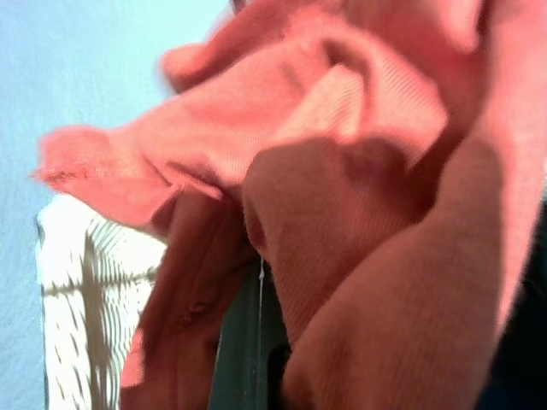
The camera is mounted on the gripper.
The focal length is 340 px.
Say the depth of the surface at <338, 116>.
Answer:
3.8in
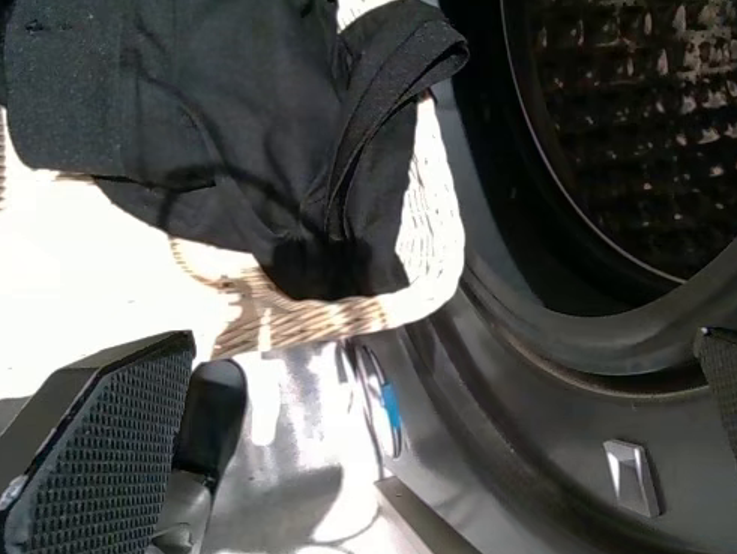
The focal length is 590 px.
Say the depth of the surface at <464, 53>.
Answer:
11.2in
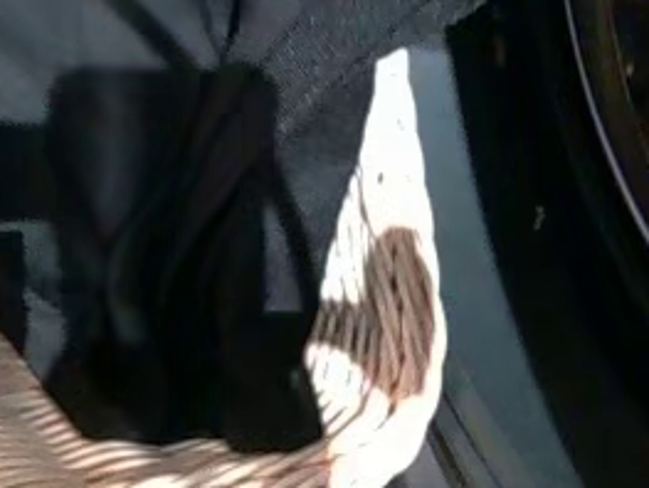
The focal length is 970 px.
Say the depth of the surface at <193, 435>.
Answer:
9.5in
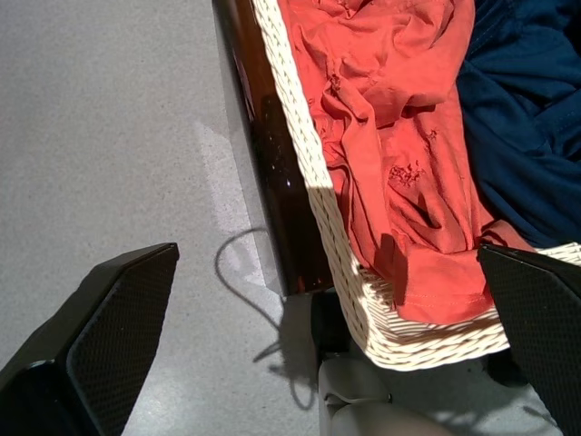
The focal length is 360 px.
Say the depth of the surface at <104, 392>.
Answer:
2.8in
